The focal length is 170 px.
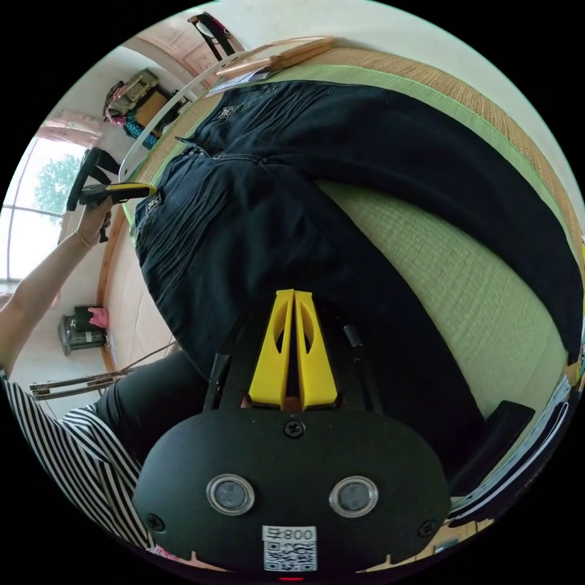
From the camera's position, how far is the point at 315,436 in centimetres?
4.2

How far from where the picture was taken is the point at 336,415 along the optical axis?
1.87 inches

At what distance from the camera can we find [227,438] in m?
0.039

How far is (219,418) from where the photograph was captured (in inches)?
1.74

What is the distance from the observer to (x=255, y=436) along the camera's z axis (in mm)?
41

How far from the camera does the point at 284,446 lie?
0.039 metres

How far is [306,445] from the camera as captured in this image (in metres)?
0.040

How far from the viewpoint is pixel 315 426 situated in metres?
0.044

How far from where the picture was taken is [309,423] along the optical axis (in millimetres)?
45
